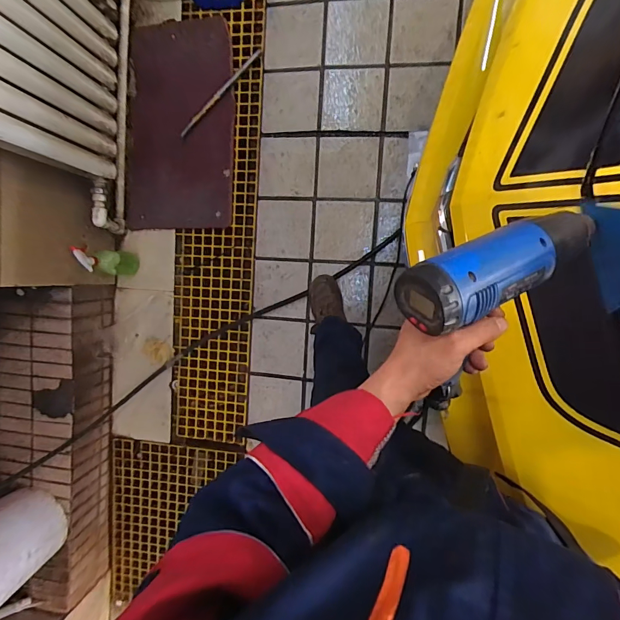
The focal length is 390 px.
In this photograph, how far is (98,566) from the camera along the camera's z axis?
5.568 ft

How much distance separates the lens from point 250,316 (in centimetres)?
145.4

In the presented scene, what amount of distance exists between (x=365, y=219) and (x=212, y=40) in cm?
83.6

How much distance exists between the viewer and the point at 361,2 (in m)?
1.274

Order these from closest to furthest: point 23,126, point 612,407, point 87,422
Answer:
point 612,407, point 23,126, point 87,422

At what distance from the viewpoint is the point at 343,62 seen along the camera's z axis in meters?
1.314

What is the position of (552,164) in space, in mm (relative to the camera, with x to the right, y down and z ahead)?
(375, -226, 601)

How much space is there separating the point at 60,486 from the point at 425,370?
1.671 metres

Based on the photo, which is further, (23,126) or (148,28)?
(148,28)

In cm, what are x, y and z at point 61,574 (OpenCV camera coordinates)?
(-102.1, 108.6, 159.7)

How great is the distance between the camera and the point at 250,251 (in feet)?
4.685

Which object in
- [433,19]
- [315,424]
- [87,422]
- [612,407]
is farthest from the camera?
[87,422]

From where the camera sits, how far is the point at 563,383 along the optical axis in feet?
1.731

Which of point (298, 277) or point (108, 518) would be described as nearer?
point (298, 277)

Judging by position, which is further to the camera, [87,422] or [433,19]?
[87,422]

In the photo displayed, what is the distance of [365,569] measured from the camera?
26.0 cm

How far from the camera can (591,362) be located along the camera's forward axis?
19.66 inches

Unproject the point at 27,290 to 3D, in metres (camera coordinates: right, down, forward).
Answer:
(-0.999, -0.070, 1.373)

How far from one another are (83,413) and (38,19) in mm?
1243

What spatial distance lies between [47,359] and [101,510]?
0.737 meters

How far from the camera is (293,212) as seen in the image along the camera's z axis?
4.516 feet

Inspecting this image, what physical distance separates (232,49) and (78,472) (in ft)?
5.514

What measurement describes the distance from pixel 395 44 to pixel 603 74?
0.918 meters
